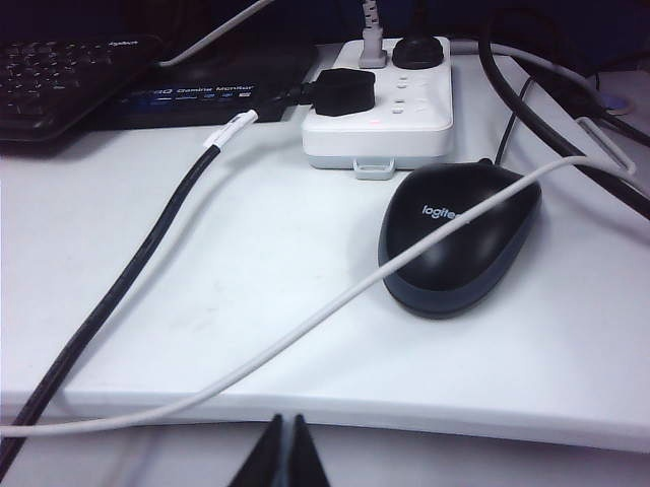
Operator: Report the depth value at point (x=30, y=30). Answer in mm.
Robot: 510 mm
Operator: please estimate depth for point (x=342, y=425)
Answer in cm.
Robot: 17.3 cm
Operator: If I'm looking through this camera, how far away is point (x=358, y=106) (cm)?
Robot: 28.3 cm
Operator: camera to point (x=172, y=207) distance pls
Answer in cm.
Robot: 24.2 cm
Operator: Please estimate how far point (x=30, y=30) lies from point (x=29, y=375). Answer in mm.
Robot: 486 mm
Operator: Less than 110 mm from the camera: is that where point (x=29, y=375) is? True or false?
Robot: False
